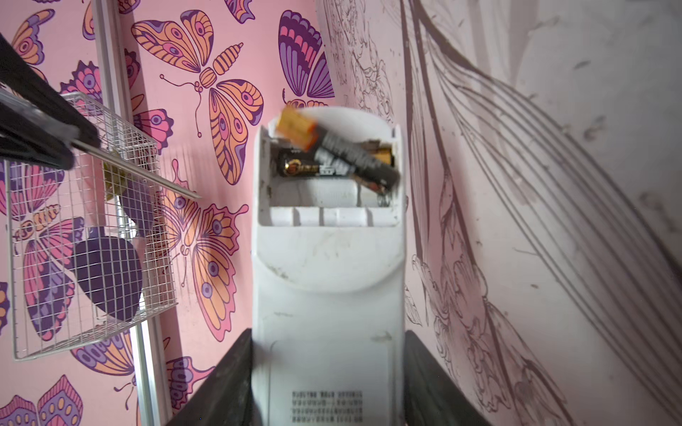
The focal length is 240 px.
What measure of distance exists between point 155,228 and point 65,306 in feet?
0.609

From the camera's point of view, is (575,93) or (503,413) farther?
(503,413)

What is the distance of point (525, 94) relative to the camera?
0.082 m

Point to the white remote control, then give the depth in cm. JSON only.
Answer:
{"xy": [328, 295], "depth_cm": 8.4}

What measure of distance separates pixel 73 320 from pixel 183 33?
0.538 m

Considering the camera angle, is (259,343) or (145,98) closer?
(259,343)

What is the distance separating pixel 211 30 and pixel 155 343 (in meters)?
0.562

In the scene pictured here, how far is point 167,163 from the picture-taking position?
0.460 metres

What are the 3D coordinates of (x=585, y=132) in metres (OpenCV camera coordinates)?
(0.072, -0.020, 0.067)

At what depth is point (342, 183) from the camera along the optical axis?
0.098 meters

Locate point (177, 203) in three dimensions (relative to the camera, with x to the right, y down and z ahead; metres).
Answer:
(-0.281, -0.009, 0.450)

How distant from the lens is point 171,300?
0.405 metres

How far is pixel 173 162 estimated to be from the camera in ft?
1.509

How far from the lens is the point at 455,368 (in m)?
0.180

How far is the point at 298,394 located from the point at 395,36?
197 mm

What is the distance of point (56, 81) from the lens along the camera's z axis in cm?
46.7

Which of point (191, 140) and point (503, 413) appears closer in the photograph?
point (503, 413)

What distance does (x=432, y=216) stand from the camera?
165 millimetres
